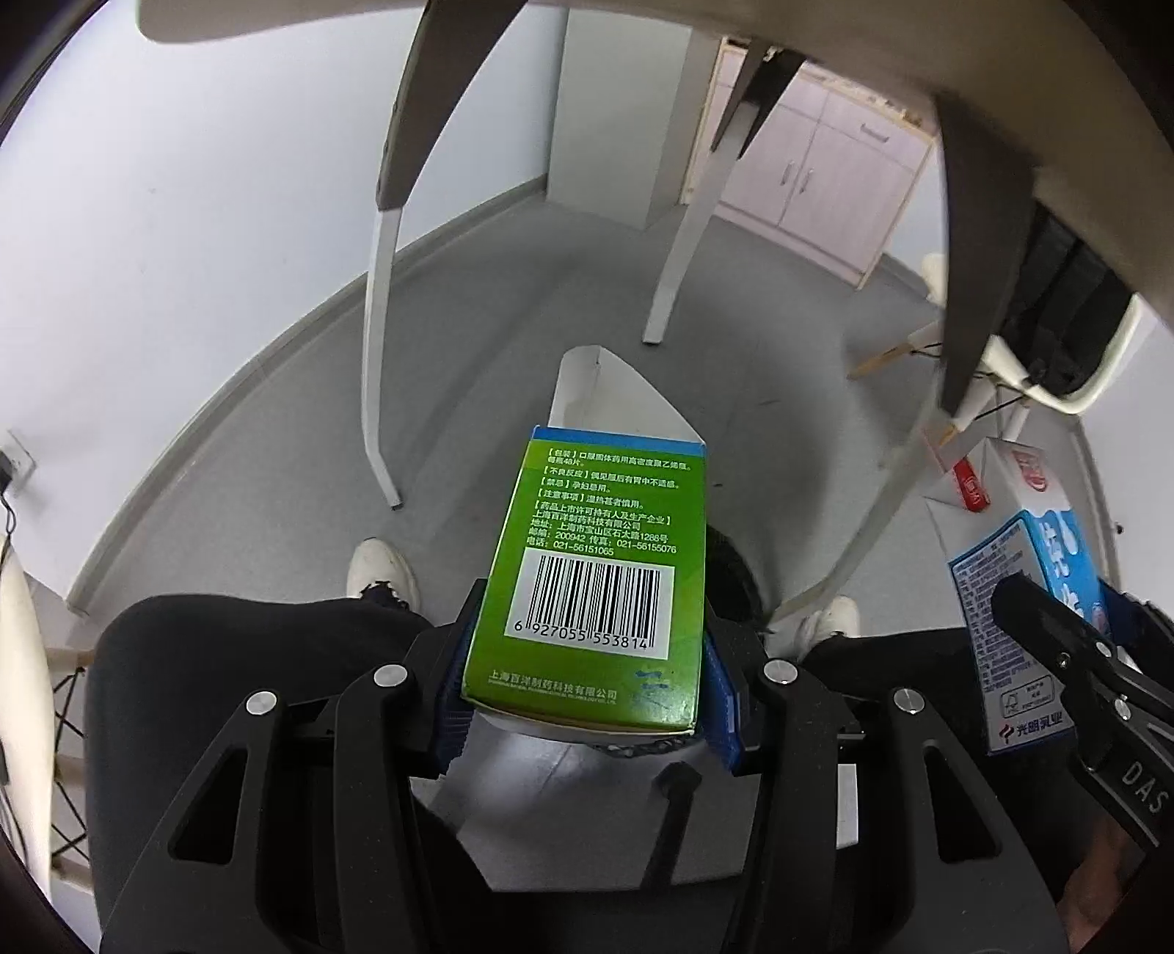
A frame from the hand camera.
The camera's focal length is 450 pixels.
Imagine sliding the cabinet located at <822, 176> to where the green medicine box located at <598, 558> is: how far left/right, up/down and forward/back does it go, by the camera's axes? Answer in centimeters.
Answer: Left by 84.0 centimetres, down by 109.3 centimetres, back by 105.0 centimetres
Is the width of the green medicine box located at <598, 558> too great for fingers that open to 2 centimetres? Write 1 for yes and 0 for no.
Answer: 1
